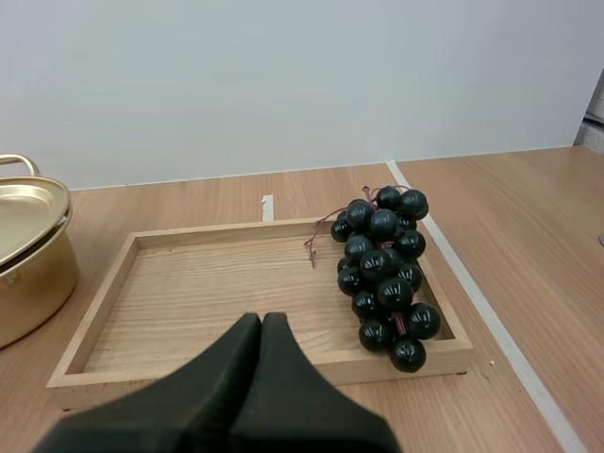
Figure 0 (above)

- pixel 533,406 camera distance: 21.2 centimetres.
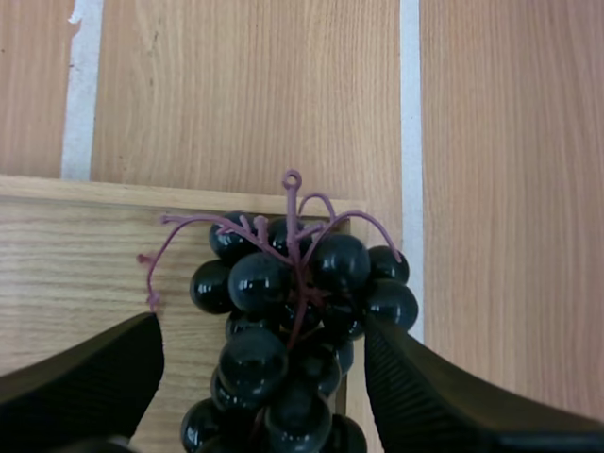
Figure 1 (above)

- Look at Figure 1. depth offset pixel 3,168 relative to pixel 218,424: 3.9 centimetres.
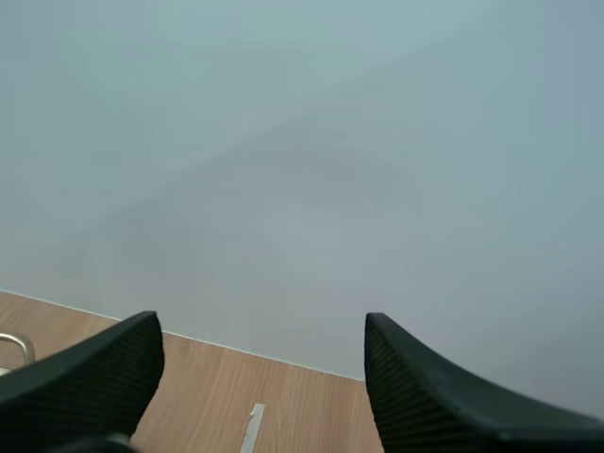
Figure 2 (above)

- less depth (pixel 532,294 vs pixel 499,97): Pixel 499,97.
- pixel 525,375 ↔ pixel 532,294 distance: 12.5 centimetres.
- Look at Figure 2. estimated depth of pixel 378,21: 21.7 centimetres.
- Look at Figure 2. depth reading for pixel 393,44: 22.3 centimetres.
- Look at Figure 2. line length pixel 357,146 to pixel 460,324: 21.2 centimetres.
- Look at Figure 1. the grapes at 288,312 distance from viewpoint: 12.9 centimetres.
